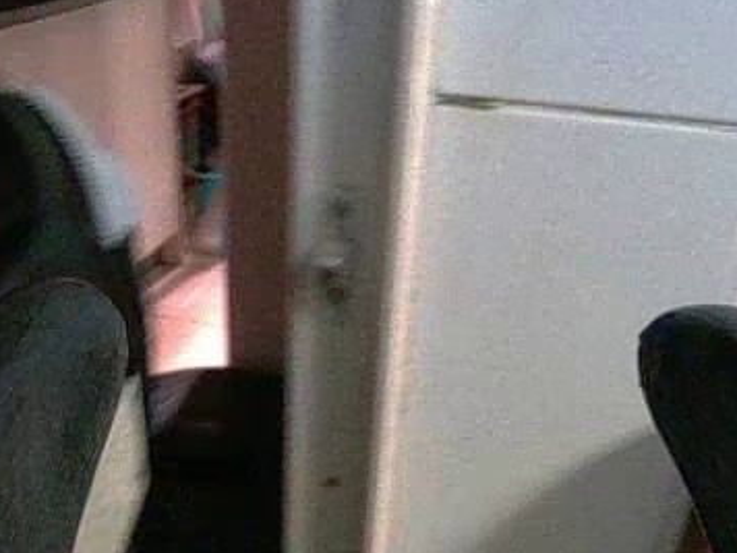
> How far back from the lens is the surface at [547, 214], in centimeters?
around 33.3 cm
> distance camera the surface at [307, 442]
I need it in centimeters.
around 39.2 cm
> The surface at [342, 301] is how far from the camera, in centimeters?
around 35.5 cm
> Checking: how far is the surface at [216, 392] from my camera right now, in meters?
around 0.849 m
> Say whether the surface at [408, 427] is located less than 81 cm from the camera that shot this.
yes
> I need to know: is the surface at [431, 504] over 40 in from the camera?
no
